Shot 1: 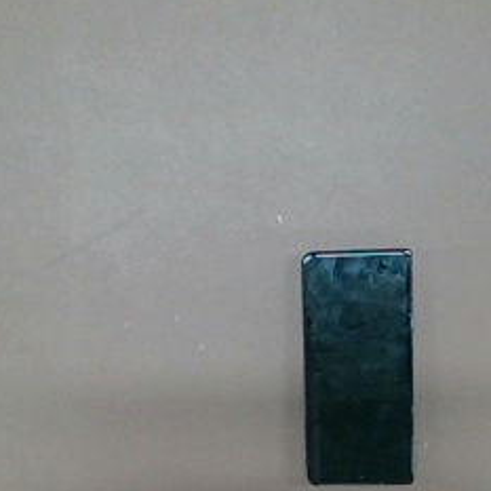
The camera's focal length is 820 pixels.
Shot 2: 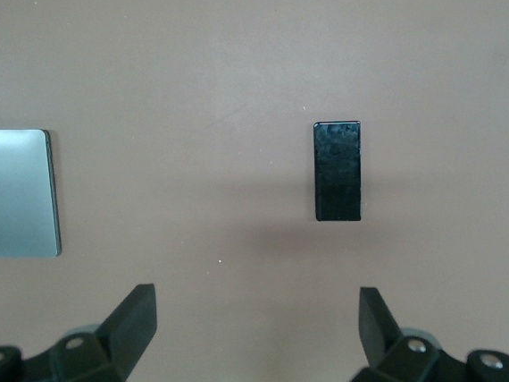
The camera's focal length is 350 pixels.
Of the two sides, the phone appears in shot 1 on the right.
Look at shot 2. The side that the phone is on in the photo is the right.
